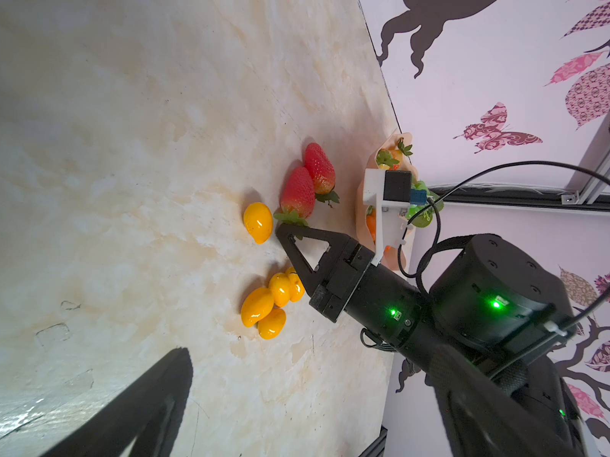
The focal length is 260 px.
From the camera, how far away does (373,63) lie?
1.482 feet

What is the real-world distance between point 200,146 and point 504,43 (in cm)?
56.0

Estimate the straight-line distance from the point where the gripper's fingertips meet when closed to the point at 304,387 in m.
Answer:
0.320

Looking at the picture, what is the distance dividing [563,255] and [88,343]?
104.6 cm

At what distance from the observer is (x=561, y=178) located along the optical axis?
0.715m

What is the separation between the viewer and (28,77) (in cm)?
12.2

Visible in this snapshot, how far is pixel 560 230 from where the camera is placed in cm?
75.2

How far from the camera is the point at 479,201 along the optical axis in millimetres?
873

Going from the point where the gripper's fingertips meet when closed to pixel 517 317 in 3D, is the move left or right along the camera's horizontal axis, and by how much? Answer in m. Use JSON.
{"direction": "right", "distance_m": 0.139}

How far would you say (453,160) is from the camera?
778 mm

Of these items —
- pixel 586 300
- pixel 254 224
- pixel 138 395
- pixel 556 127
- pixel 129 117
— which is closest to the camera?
pixel 138 395

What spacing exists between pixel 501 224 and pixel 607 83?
45.1cm

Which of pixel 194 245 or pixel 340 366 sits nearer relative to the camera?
pixel 194 245

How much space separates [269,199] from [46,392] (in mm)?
198

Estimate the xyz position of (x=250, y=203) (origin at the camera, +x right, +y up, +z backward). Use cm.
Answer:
(-5.3, 2.3, -24.8)

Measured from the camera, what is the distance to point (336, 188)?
0.389m

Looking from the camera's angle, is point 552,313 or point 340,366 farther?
point 340,366

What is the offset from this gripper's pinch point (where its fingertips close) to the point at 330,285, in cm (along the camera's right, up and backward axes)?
(2.1, 0.3, -12.0)

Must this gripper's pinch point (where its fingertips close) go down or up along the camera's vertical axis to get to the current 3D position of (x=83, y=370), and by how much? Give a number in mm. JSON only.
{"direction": "down", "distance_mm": 32}

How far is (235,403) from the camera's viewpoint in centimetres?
26.3

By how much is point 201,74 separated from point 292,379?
0.340m

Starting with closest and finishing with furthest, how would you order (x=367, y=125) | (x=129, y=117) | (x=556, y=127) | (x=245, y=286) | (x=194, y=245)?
(x=129, y=117) → (x=194, y=245) → (x=245, y=286) → (x=367, y=125) → (x=556, y=127)

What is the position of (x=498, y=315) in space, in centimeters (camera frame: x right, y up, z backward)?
(12.9, -5.4, -17.1)

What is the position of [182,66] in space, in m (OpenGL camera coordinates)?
(-0.088, 0.109, -0.180)

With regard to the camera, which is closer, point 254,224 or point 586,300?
point 254,224

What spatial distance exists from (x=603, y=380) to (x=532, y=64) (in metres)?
0.714

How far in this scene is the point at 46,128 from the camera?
13.0cm
